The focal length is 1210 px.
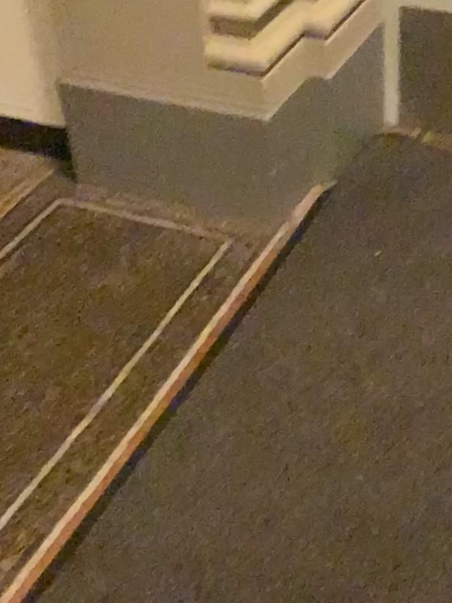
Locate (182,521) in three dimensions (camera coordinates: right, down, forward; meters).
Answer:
(-0.08, 0.38, 2.06)

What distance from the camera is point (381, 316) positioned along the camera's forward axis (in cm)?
248

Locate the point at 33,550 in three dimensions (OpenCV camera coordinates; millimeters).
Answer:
(-322, 418, 2040)

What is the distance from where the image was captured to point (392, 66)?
3.03 m

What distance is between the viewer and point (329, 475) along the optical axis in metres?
2.12

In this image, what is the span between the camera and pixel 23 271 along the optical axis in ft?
8.91

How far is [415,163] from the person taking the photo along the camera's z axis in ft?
9.69

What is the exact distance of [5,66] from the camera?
2.96 m

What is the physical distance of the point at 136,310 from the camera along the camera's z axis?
256 centimetres

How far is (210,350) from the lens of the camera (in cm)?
243

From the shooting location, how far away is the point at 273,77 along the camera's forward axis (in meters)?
2.65
